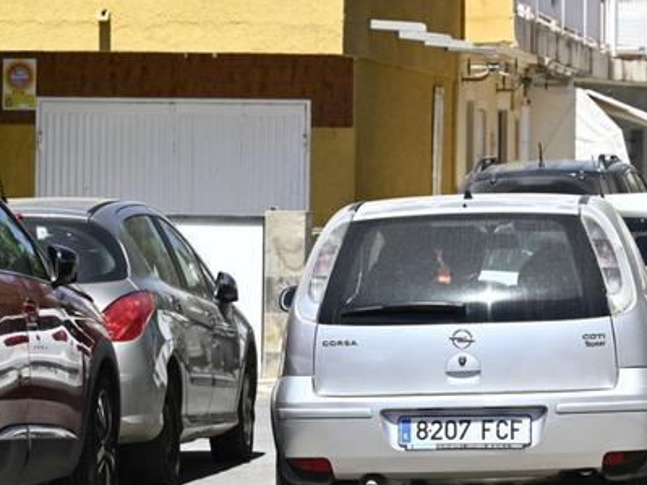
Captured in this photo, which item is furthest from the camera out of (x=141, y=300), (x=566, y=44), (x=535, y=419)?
(x=566, y=44)

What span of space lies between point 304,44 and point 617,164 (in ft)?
11.6

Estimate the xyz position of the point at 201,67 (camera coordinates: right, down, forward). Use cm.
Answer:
(-131, -189, 2872)

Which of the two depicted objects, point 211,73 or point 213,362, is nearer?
point 213,362

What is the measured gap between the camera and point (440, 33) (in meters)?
33.0

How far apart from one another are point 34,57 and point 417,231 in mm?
17239

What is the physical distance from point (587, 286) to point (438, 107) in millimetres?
22582

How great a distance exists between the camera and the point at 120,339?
14.0m

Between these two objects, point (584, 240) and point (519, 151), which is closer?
point (584, 240)

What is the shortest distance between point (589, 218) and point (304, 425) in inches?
62.5

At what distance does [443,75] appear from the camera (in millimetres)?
34440

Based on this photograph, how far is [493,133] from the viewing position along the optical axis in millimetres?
39642

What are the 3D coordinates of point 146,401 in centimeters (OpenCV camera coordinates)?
(-94, 84, 1414)

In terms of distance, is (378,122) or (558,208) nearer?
(558,208)

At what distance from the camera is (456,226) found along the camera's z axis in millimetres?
11909

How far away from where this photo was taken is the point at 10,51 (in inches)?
1108

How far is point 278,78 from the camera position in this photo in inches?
1125

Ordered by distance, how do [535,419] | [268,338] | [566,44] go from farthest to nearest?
[566,44] > [268,338] > [535,419]

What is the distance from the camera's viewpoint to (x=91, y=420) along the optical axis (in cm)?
1286

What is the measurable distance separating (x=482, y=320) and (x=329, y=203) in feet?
55.9

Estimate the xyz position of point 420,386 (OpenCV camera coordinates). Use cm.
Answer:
(42, 63, 1160)

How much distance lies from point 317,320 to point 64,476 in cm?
160

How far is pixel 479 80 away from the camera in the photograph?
1455 inches
